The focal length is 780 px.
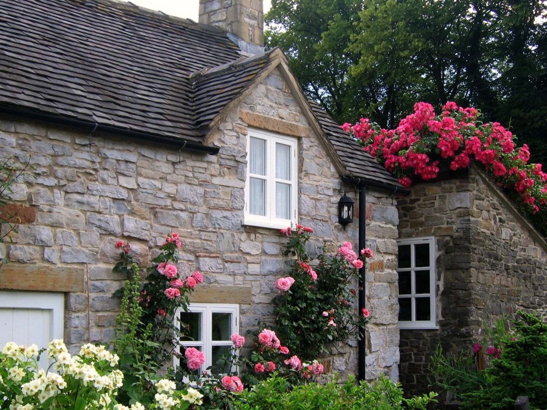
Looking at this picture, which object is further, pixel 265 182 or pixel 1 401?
pixel 265 182

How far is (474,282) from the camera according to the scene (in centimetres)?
1195

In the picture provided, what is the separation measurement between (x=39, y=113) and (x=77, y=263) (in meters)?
1.61

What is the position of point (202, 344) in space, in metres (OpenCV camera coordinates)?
(-0.84, 1.66, 9.33)

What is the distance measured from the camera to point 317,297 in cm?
1018

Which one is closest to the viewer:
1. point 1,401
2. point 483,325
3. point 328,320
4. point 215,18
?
point 1,401

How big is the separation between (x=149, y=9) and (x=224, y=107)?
4.54 meters

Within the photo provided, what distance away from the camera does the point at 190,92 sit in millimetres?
11032

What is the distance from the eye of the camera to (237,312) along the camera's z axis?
967 cm

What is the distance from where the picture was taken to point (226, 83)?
10694mm

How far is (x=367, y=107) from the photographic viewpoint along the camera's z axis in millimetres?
25493

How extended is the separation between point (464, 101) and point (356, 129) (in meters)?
12.2

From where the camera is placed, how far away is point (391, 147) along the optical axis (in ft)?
42.7

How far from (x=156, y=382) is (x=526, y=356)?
13.7 ft

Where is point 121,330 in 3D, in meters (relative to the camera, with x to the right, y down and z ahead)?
(-1.60, 1.32, 8.25)

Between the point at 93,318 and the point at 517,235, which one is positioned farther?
the point at 517,235

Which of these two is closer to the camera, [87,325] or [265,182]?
[87,325]

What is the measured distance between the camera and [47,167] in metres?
8.27

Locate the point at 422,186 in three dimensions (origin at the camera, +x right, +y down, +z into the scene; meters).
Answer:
(2.42, -0.31, 12.71)

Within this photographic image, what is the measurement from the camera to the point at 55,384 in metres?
4.79

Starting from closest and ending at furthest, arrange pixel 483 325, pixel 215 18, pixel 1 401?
pixel 1 401 → pixel 483 325 → pixel 215 18

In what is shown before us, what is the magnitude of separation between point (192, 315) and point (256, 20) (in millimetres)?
7170

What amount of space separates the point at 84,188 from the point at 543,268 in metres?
8.76
